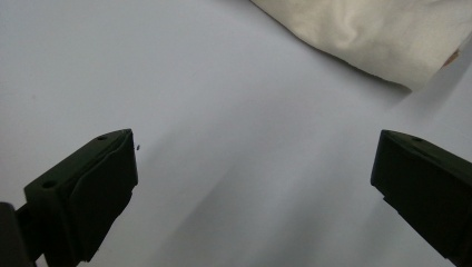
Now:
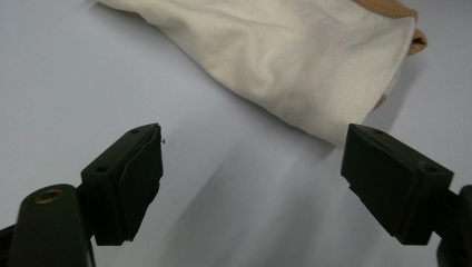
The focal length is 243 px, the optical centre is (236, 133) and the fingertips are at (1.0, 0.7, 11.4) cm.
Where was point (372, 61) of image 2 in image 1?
[451, 17]
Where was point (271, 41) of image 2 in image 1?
[352, 3]
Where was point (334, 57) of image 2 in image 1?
[415, 13]
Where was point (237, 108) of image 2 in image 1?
[314, 64]
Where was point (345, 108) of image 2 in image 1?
[426, 53]
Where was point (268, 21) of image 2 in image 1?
out of view
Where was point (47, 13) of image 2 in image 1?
out of view
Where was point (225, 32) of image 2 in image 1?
out of view
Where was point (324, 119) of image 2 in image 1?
[405, 64]
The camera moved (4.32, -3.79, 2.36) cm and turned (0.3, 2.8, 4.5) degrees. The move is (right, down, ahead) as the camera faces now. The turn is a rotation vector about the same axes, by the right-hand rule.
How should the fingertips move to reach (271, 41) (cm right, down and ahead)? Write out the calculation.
Same point in image 1: (352, 3)
Lens distortion: small
With the camera's turn undone = (352, 3) rotated by (-0.3, -2.8, -4.5) degrees = (327, -1)
Disparity in x = 327 - 271 = 56 px
Pixels from centre = 327 - 236 = 91 px
Depth = (focal length × move right - pixels from centre × move ahead) / disparity = (243 × 4.32 - 91 × 2.36) / 56 = (1049.76 - 214.76) / 56 = 835 / 56 = 14.9 cm
Right of the camera = (x - centre x) × depth / focal length = (271 - 236) × 14.9 / 243 = 2.1 cm
Down from the camera = (y - centre y) × depth / focal length = (41 - 133) × 14.9 / 243 = -5.6 cm
Offset = (right, down, depth) - fingertips = (2.1, -5.6, 14.9) - (1.0, 0.7, 11.4) = (1.1, -6.3, 3.5) cm
Would the fingertips close on that exact spot? no
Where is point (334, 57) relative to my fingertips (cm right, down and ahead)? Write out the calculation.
Same point in image 1: (415, 13)
Lens distortion: small
With the camera's turn undone = (415, 13) rotated by (-0.3, -2.8, -4.5) degrees = (387, 6)
Disparity in x = 387 - 334 = 53 px
Pixels from centre = 387 - 236 = 151 px
Depth = (focal length × move right - pixels from centre × move ahead) / disparity = (243 × 4.32 - 151 × 2.36) / 53 = (1049.76 - 356.36) / 53 = 693.4 / 53 = 13.1 cm
Right of the camera ≈ 5.4 cm
Down from the camera ≈ -4.2 cm
Offset = (right, down, depth) - fingertips = (5.4, -4.2, 13.1) - (1.0, 0.7, 11.4) = (4.4, -4.9, 1.7) cm
Would the fingertips close on that exact spot? no
